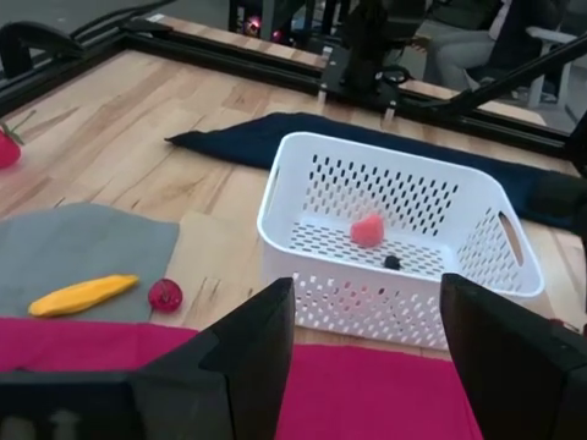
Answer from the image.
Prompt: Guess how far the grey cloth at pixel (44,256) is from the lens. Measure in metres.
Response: 0.300

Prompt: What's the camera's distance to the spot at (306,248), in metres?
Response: 0.358

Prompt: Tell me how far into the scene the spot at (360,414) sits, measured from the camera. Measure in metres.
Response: 0.241

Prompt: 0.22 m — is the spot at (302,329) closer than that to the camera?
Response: no

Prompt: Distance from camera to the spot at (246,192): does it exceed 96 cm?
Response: no

